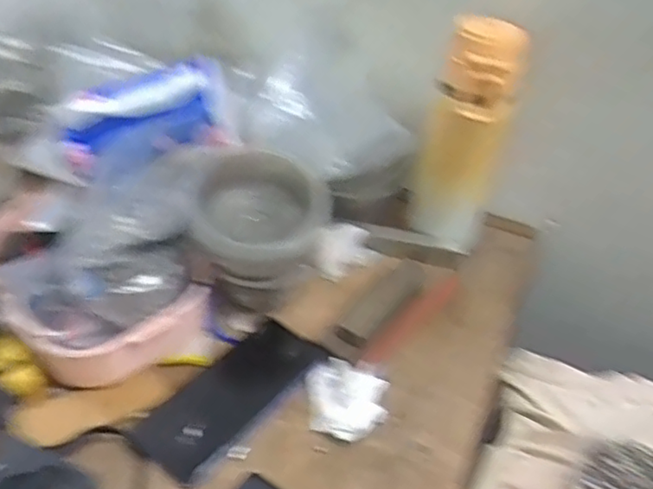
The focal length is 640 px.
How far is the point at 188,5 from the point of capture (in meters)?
0.74

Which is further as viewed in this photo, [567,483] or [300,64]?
[300,64]

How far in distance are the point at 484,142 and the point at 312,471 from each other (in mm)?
358

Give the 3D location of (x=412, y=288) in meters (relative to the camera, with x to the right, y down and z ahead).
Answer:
(0.085, 0.043, 0.632)

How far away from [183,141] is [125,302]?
0.502 feet

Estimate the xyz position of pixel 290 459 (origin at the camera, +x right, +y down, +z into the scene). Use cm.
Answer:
(-2.8, 16.5, 48.4)

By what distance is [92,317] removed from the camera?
0.54 metres

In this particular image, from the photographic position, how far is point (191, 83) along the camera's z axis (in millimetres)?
559

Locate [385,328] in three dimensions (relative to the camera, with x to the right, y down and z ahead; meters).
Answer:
(0.054, 0.078, 0.586)

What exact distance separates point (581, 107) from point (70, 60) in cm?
51.2

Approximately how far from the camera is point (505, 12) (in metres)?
0.53

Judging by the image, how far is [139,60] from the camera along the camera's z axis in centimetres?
67.4

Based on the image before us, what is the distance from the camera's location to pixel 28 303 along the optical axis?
530 mm

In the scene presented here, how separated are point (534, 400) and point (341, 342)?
7.45 inches

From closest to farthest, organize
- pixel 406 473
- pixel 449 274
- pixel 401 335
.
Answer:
pixel 406 473, pixel 401 335, pixel 449 274

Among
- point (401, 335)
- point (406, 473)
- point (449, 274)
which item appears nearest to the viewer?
point (406, 473)

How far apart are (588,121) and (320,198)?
24.7 centimetres

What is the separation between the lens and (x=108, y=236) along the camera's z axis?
52.0 cm

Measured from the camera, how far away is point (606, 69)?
0.48 m

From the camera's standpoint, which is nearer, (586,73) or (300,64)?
(586,73)

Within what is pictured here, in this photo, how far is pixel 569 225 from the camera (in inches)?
28.07

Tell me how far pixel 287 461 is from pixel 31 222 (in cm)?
33.3

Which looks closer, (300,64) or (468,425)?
(468,425)
